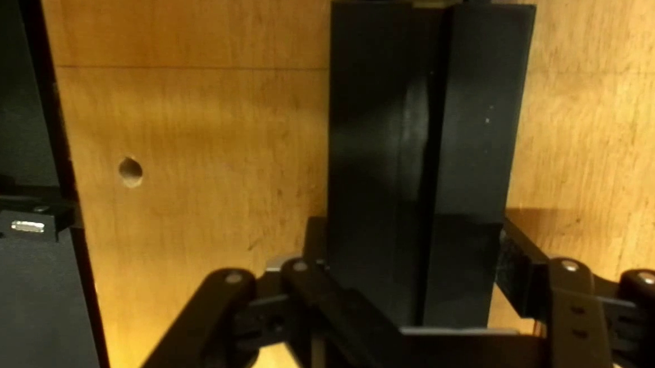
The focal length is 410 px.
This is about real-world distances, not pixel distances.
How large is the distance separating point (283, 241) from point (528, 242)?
93mm

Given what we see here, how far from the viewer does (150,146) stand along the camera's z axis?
0.162 meters

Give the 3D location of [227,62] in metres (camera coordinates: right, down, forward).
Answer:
(-0.036, -0.044, 0.150)

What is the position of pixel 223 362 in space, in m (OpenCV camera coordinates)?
(-0.023, 0.039, 0.091)

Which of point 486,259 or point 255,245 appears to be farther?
point 255,245

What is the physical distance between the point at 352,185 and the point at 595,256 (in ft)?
0.351

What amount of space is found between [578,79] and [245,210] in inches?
5.26

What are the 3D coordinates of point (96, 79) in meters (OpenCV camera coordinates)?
(-0.086, -0.039, 0.155)

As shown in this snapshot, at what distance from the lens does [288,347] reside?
0.400 feet

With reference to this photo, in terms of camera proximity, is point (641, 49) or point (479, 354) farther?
point (641, 49)

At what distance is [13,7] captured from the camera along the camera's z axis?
256 millimetres

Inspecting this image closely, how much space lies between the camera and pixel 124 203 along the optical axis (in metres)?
0.170

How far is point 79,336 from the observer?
33.6 cm

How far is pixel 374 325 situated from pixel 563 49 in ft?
0.391

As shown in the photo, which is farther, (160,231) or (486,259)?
(160,231)

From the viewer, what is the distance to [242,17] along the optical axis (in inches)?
5.70

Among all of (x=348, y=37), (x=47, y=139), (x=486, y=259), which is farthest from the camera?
(x=47, y=139)

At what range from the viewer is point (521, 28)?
130 millimetres

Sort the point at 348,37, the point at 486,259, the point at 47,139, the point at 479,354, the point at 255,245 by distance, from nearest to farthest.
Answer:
the point at 479,354
the point at 348,37
the point at 486,259
the point at 255,245
the point at 47,139

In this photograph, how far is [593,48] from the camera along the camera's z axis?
0.142 metres

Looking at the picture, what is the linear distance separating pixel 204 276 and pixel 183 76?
0.084 meters

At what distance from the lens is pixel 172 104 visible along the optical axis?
0.156 meters

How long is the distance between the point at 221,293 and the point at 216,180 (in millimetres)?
68
